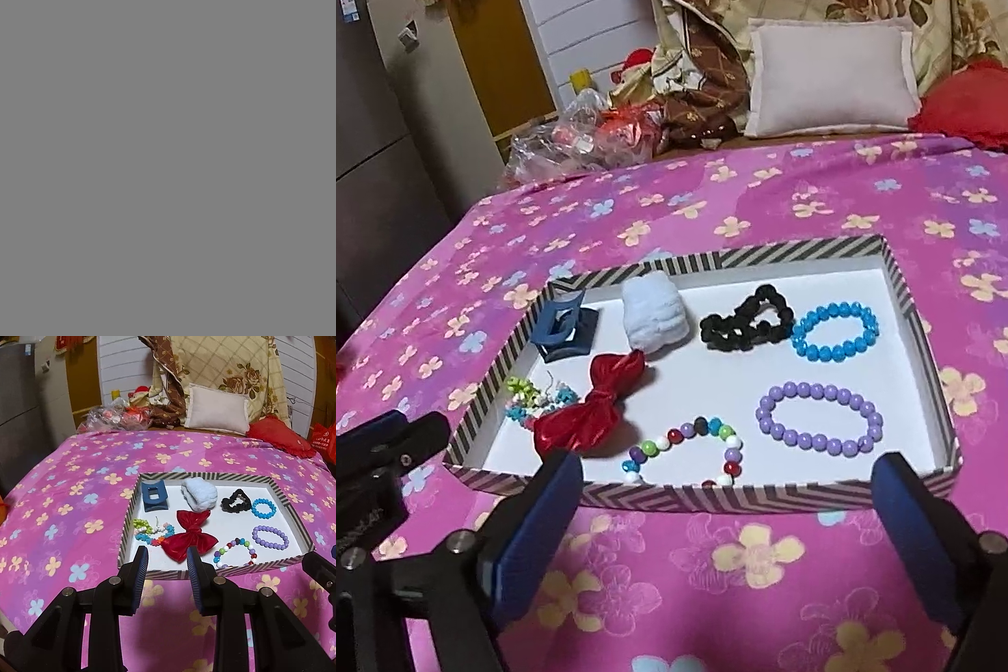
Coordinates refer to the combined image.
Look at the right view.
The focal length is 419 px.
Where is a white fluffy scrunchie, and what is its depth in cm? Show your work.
Position in the image: (655, 311)
Opposite edges: (622, 322), (684, 300)
Apparent size = √((684 − 622)² + (322 − 300)²) = 66 px
True size ≈ 5.0 cm
Distance = focal length × true size ÷ apparent size = 419 × 5.0 ÷ 66 = 31.7 cm
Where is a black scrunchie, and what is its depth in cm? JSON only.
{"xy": [745, 319], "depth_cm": 33.2}
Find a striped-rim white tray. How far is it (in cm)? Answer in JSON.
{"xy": [701, 498], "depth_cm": 20.4}
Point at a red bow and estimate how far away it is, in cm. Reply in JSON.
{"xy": [591, 411], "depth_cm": 27.2}
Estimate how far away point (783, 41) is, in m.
0.83
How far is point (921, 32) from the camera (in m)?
0.73
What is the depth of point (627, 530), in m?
0.22
